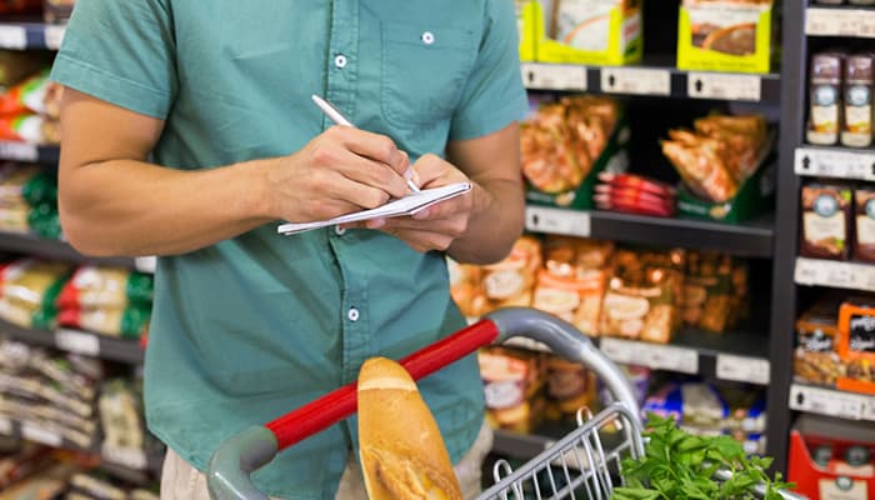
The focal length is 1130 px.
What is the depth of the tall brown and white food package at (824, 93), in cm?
252.5
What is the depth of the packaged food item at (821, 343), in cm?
265.8
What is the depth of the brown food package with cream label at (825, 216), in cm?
257.4
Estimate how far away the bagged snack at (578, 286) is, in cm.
296.9
